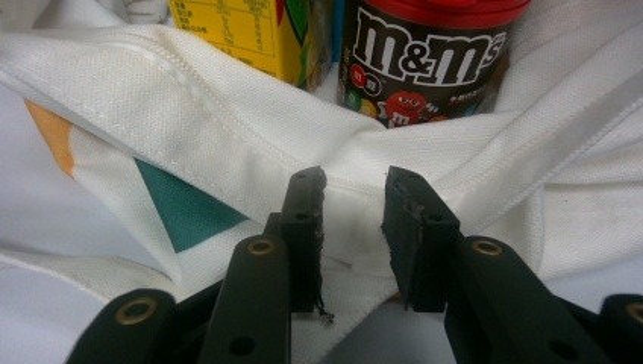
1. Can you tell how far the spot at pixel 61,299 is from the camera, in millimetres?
About 105 millimetres.
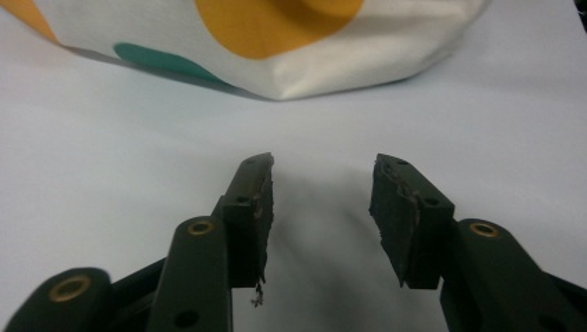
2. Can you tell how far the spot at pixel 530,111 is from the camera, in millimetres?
About 146 millimetres.
